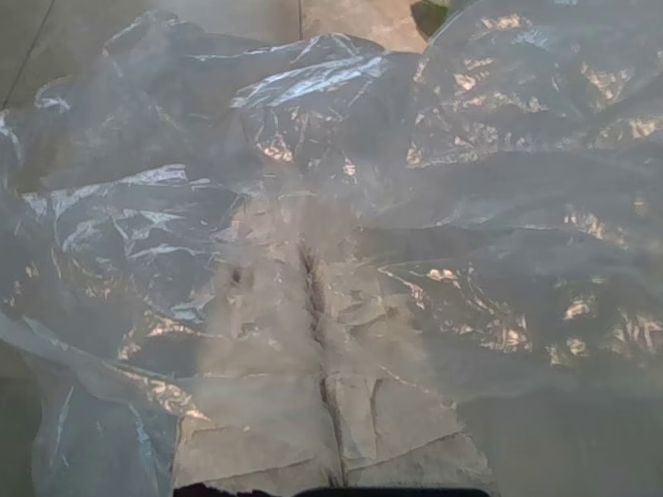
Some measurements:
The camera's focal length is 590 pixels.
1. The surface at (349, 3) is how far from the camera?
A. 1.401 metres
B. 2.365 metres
A. 1.401 metres
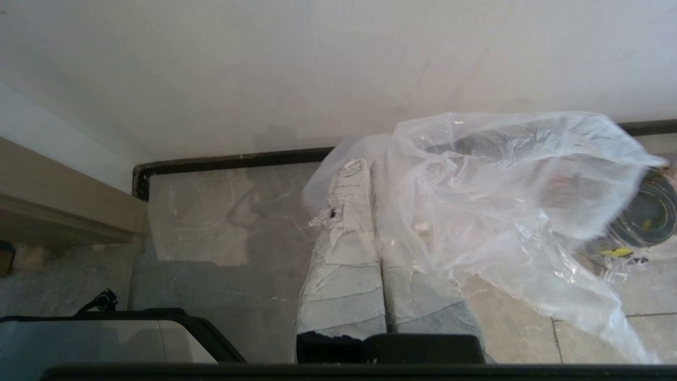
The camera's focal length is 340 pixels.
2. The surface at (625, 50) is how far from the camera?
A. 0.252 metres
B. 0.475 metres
B. 0.475 metres
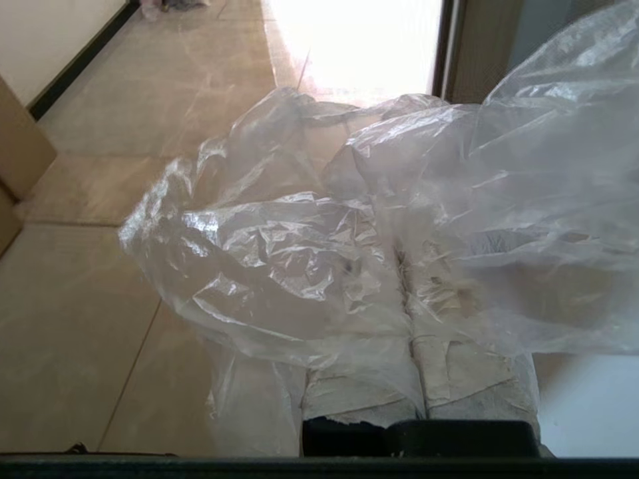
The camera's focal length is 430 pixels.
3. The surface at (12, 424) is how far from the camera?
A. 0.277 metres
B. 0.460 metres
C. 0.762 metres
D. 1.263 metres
C. 0.762 metres
